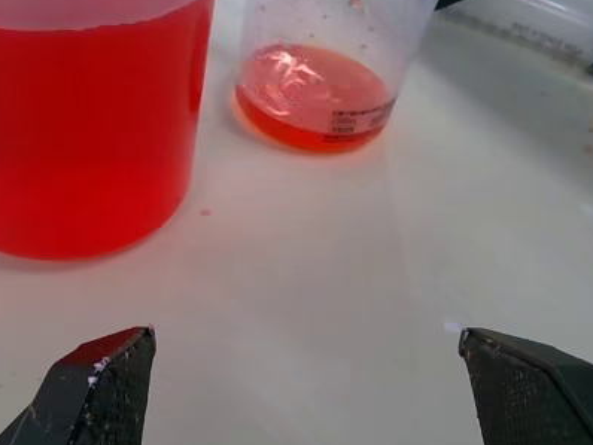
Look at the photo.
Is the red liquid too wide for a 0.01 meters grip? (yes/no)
Yes.
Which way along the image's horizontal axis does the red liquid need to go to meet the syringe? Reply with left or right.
right
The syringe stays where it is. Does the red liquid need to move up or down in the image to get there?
up
